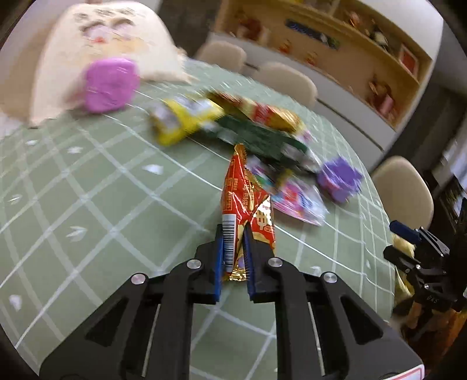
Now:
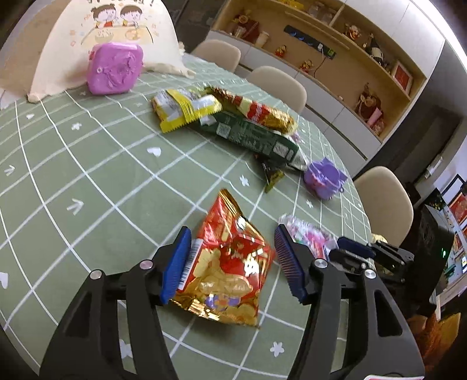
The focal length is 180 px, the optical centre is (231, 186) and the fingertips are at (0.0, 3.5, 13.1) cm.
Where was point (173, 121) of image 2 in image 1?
[173, 133]
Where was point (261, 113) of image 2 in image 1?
[265, 114]
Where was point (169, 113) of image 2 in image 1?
[168, 125]
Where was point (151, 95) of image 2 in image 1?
[150, 107]
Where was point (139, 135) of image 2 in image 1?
[137, 152]
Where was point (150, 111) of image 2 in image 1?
[148, 125]
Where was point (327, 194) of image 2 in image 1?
[343, 196]
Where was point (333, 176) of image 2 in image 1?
[348, 176]
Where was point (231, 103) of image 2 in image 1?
[234, 106]
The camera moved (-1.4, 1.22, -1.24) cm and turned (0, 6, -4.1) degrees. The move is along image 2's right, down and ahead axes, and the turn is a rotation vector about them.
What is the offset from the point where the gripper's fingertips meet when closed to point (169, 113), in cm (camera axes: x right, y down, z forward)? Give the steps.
In image 1: (168, 125)
Lens distortion: noticeable, but triangulation still works here
Without the rotation = (168, 125) rotated by (0, -6, 4.1) degrees = (151, 117)
Parallax in x = 151 - 169 = -18 px
Pixels from centre = 151 - 231 = -80 px
Depth = (focal length * move right - pixels from centre * move ahead) / parallax = (180 * (-1.4) - (-80) * (-1.24)) / (-18) = (-252 - 99.2) / (-18) = -351.2 / (-18) = 19.5 cm
Right of the camera ~ -7.5 cm
Down from the camera ~ -8.8 cm
Offset = (right, down, depth) - fingertips = (-7.5, -8.8, 19.5) - (0.0, 3.5, 13.1) = (-7.5, -12.3, 6.4) cm
Would closing now pinch that exact spot? no
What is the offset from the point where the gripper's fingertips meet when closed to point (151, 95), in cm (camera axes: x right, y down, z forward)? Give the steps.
In image 1: (150, 107)
Lens distortion: too large to triangulate
Depth by eye ~ 24.7 cm
Right of the camera ~ -13.2 cm
Down from the camera ~ -15.0 cm
Offset = (right, down, depth) - fingertips = (-13.2, -15.0, 24.7) - (0.0, 3.5, 13.1) = (-13.2, -18.5, 11.6) cm
Would closing now pinch that exact spot? no
